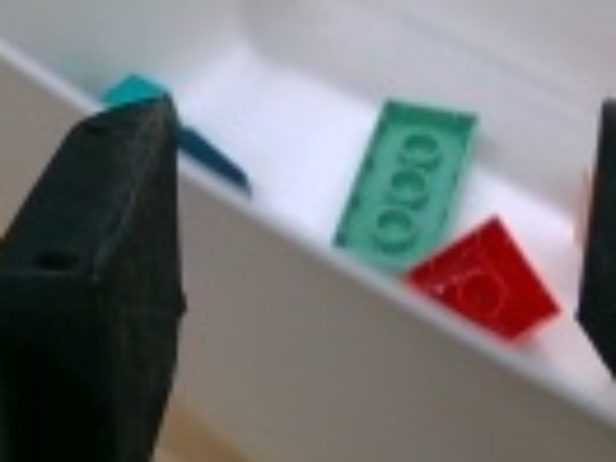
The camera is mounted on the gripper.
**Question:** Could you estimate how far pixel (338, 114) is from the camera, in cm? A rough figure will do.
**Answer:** 36

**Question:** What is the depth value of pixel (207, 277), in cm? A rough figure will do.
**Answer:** 18

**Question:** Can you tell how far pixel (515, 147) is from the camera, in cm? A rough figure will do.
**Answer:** 33

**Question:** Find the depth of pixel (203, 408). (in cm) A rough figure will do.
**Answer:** 27

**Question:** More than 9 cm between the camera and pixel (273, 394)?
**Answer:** yep

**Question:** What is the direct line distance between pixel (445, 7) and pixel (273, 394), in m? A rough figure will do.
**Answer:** 0.19

